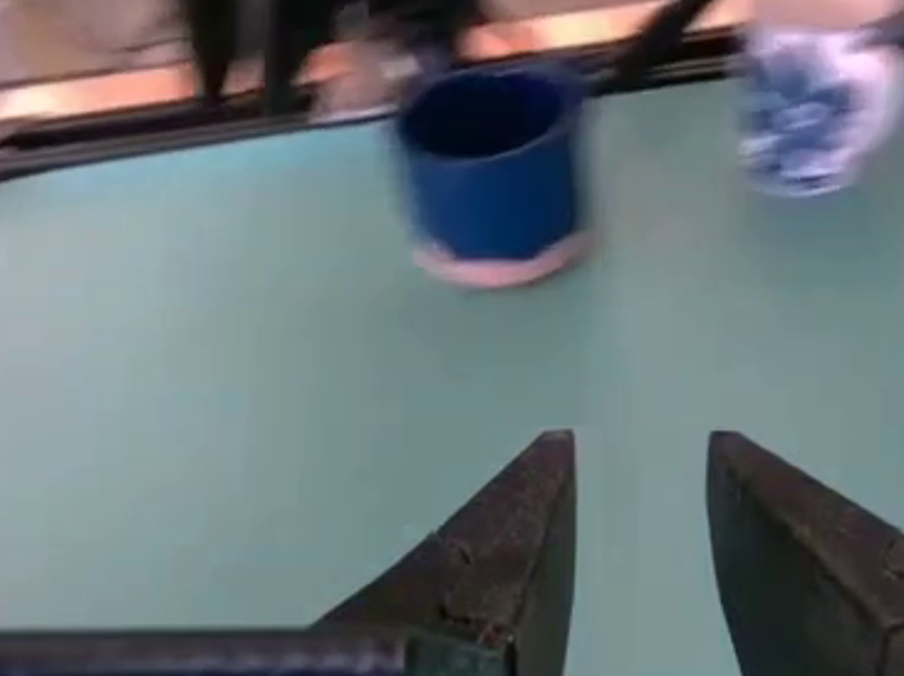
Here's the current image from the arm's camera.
In Hebrew reading order, which of the blue-flowered mug located at <828, 16> or the dark blue mug located at <489, 120> would be read first?
=> the blue-flowered mug
If a card slides sideways across the lens and the dark blue mug located at <489, 120> is still visible after the blue-flowered mug located at <828, 16> is hidden, which side did the card come from, left or right?
=> right
